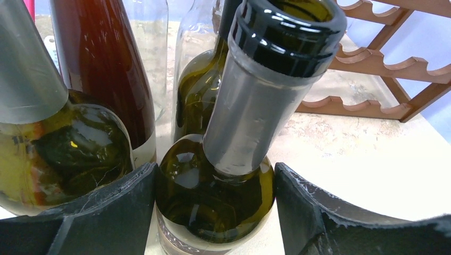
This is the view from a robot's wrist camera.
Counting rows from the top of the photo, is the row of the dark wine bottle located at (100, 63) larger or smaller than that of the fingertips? Smaller.
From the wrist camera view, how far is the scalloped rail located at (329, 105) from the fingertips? About 15.1 in.
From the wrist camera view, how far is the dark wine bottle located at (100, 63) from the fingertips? About 4.2 in.
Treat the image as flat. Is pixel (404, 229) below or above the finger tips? Below.
